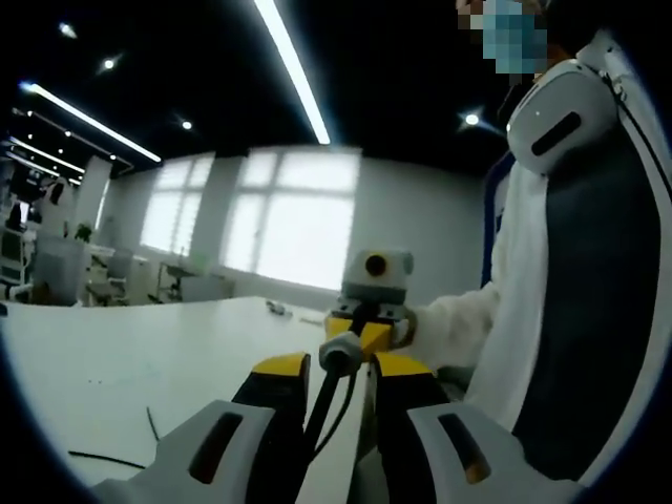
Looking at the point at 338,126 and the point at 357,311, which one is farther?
the point at 338,126

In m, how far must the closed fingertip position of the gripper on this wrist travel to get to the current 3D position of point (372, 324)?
0.053

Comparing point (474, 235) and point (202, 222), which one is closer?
point (474, 235)

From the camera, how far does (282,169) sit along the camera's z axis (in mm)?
2664

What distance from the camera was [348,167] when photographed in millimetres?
2547

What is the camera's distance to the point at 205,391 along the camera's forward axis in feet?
1.410

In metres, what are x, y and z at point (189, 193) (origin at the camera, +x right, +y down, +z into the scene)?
(-2.352, -0.933, 2.846)

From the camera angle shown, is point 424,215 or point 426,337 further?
point 424,215

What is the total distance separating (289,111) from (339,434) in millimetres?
2840

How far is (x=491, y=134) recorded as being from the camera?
180.7 cm

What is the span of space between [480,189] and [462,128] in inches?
31.40

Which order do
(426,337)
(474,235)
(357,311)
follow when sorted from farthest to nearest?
(474,235), (426,337), (357,311)

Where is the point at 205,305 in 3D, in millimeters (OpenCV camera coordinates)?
(-909, 356, 1290)

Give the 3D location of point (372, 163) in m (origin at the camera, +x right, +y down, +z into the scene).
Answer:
(0.404, -1.074, 2.494)

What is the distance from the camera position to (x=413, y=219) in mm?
2364

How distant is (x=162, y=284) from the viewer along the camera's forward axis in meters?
2.543

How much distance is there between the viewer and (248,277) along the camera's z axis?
257.7 centimetres

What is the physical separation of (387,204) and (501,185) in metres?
1.384

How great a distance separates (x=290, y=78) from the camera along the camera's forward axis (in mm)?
1334

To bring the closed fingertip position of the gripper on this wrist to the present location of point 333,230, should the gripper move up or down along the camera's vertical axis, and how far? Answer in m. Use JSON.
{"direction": "up", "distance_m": 0.311}

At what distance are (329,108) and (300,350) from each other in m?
2.341

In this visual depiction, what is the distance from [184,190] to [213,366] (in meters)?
3.400

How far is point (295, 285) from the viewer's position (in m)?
2.493

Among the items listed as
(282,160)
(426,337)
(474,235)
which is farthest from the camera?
(282,160)

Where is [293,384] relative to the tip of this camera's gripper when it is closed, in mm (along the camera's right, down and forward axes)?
(-20, -10, -45)

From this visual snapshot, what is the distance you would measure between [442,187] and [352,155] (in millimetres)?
1161

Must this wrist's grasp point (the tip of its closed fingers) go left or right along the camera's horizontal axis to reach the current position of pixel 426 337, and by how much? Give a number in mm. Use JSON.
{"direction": "right", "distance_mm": 129}
